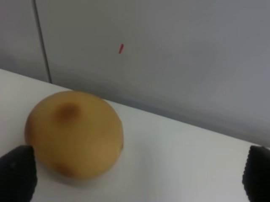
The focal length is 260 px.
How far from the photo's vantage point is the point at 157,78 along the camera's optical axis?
0.262 m

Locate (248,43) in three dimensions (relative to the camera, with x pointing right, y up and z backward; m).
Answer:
(0.088, 0.045, -0.204)

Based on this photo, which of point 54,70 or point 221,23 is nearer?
point 221,23

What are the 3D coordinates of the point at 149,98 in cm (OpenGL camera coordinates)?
(1.5, 0.4, -28.8)

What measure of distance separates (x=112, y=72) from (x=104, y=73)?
0.033ft

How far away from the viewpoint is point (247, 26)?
19.3 centimetres

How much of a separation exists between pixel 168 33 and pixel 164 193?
0.439 ft

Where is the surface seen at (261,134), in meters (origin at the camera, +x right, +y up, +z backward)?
(0.141, -0.037, -0.290)

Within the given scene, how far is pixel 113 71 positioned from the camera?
0.270 metres

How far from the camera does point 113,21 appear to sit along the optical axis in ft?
0.726

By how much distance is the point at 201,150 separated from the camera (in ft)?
0.799

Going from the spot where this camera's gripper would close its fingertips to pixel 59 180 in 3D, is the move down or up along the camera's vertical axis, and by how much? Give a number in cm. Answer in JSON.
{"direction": "down", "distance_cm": 3.4}

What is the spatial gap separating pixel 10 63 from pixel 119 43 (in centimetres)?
14.1

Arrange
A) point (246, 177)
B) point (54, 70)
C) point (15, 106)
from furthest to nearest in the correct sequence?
point (54, 70) → point (15, 106) → point (246, 177)

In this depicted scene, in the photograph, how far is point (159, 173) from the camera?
223mm

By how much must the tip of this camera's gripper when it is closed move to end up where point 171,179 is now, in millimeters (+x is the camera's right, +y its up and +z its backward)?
(28, -37, -102)

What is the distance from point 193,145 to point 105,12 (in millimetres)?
144

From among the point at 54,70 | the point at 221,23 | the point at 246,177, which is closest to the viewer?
the point at 246,177

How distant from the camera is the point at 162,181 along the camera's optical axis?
0.219 metres

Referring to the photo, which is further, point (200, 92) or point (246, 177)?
point (200, 92)

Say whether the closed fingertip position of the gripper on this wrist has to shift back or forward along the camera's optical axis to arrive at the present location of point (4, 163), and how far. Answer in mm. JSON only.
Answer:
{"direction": "back", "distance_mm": 21}

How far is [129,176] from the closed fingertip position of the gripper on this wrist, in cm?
10.3

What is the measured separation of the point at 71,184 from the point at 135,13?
0.484 feet

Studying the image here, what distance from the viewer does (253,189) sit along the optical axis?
11.2 centimetres

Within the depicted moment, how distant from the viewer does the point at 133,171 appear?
22.0 centimetres

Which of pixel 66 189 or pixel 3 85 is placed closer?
pixel 66 189

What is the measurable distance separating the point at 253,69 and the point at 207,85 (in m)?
0.045
